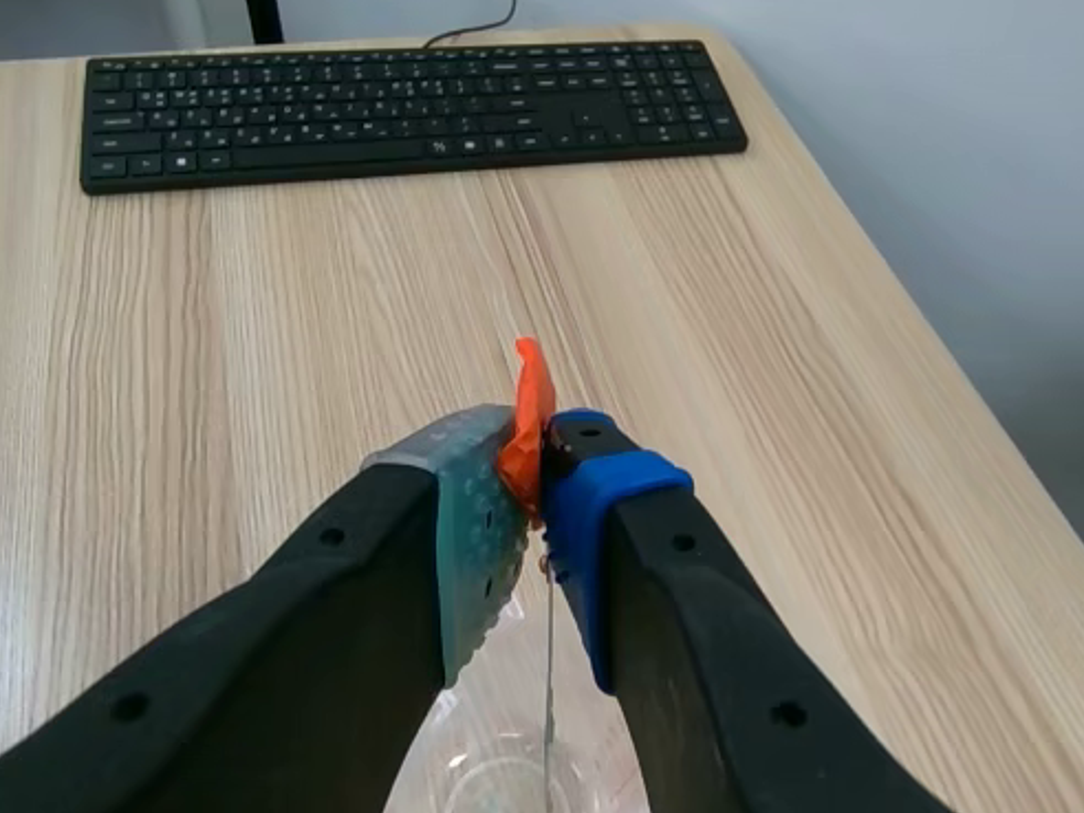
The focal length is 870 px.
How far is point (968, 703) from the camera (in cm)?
37.8
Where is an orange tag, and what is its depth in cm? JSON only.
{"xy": [518, 463], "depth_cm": 12.3}
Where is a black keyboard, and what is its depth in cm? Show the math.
Position in the image: (175, 122)
Opposite edges: (85, 127), (723, 91)
Span in the image = sqrt((723 - 85)**2 + (127 - 91)**2) = 639 px
True span ~ 41.1 cm
Distance = focal length * true span / span in the image = 870 * 41.1 / 639 = 56.0 cm
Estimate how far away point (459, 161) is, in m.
0.544
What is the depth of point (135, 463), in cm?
39.8
